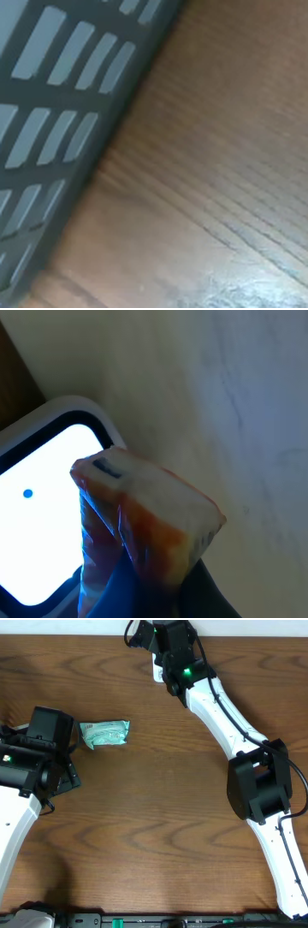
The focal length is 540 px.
Along the camera's viewing axis, pixel 171,24 is 297 mm out.
The camera is separated from pixel 181,121 by 295 mm.
Checking pixel 111,18 against pixel 9,254, the one with less depth is pixel 111,18.
The estimated depth of pixel 40,111 from the camera is 215 mm.
Pixel 184,176 lies at roughly 294 mm from the camera.
